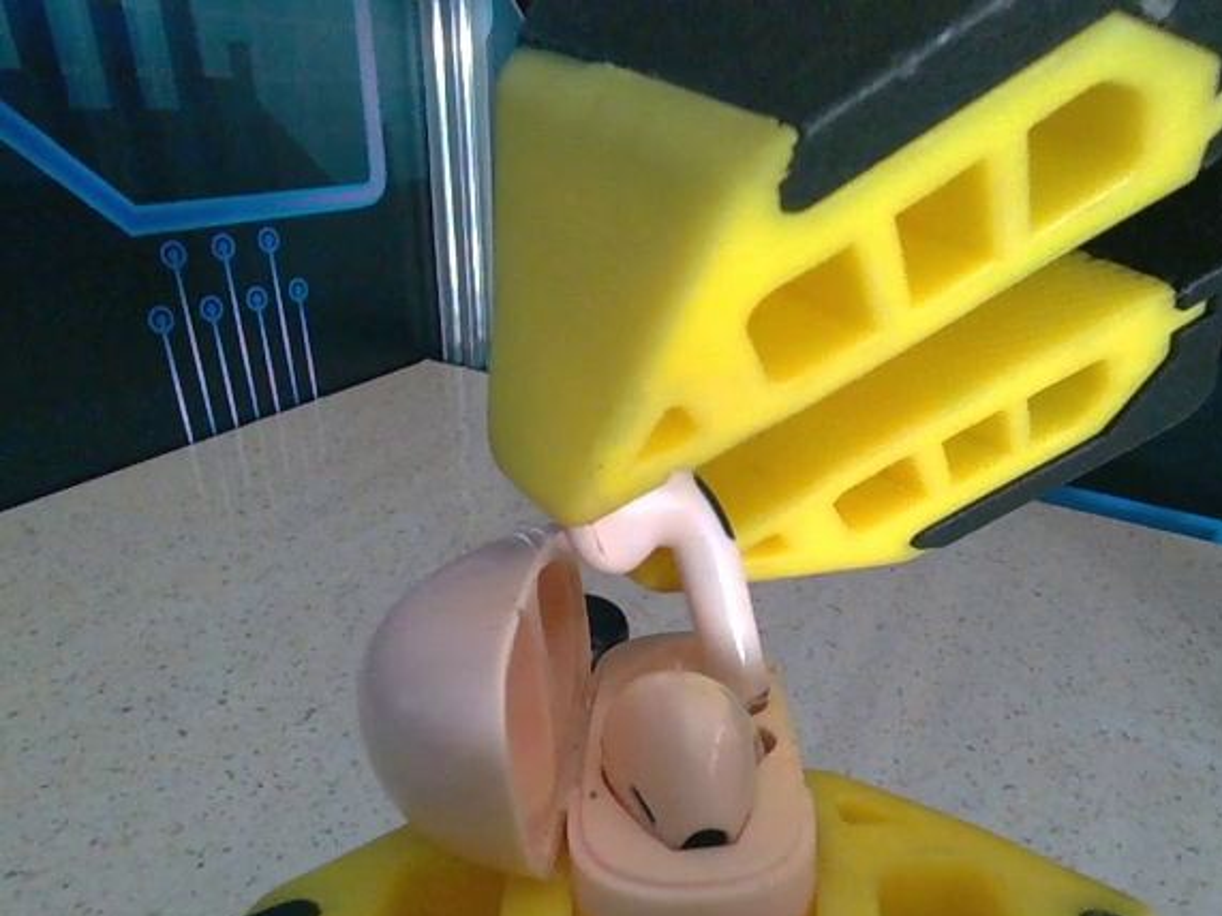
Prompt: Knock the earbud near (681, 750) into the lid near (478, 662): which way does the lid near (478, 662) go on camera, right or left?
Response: left

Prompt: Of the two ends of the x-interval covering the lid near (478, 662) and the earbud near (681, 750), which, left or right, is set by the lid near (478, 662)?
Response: left

